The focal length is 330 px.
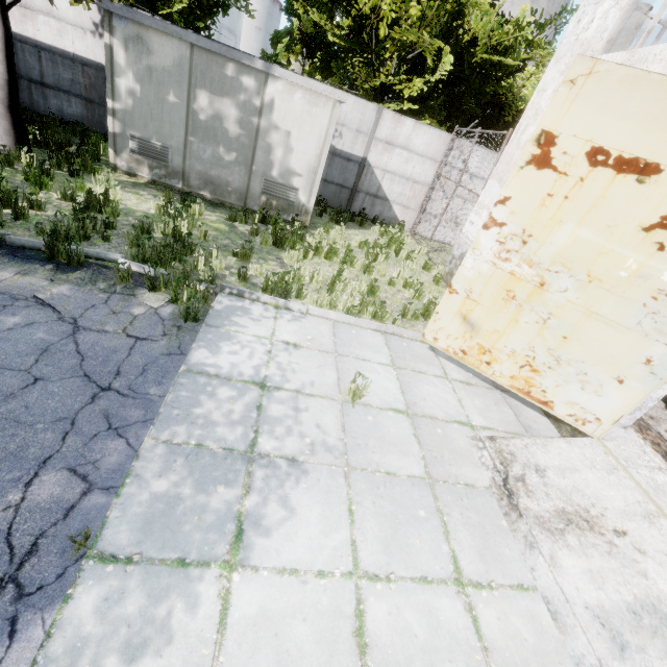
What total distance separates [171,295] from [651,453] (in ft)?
24.3

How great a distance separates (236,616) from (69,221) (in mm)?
5917

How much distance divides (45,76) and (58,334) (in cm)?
1227

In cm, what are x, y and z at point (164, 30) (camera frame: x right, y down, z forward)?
(-374, -669, 737)

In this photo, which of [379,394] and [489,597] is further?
[379,394]

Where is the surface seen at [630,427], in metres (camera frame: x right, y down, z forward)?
(4.75, 1.51, 5.34)

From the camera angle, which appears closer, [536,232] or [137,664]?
[137,664]

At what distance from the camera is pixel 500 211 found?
439 centimetres

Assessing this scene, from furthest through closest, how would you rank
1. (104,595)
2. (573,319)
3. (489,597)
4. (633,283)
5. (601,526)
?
(573,319), (633,283), (601,526), (489,597), (104,595)

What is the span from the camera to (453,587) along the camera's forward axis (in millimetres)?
2891

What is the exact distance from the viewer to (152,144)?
339 inches

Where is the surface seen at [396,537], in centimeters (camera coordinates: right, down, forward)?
(59, 189, 310)

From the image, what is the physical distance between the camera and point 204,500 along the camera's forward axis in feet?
9.31

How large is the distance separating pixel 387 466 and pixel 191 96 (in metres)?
9.39

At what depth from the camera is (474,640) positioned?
2613mm

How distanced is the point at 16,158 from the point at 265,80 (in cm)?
586

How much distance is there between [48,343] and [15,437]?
4.14 ft

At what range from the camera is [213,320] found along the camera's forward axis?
16.2 ft

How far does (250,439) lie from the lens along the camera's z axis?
3.47 metres

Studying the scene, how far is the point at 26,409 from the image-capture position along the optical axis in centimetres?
301

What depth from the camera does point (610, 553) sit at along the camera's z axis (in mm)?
3443

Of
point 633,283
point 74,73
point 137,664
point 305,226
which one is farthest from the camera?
point 74,73

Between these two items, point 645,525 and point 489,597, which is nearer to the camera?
point 489,597
